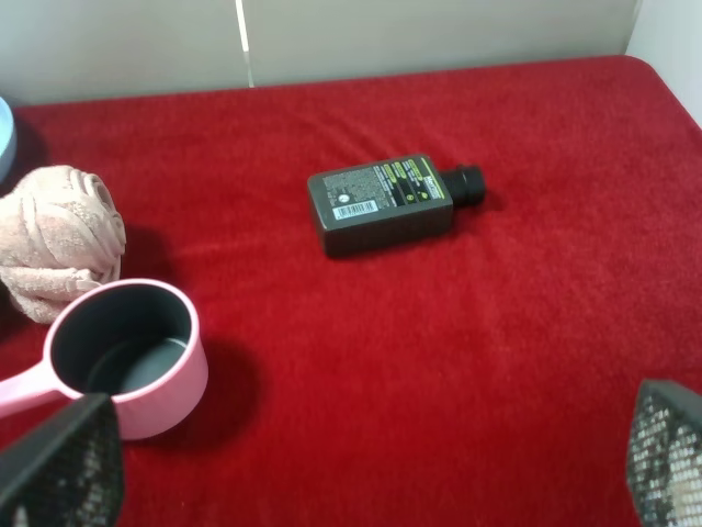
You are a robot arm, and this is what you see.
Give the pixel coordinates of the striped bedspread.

Not found

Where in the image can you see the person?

Not in the image

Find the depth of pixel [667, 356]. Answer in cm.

45.4

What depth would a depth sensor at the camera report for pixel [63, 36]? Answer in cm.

61.2

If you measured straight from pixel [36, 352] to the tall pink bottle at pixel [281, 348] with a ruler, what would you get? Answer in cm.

Not in frame

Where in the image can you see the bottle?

[385, 203]

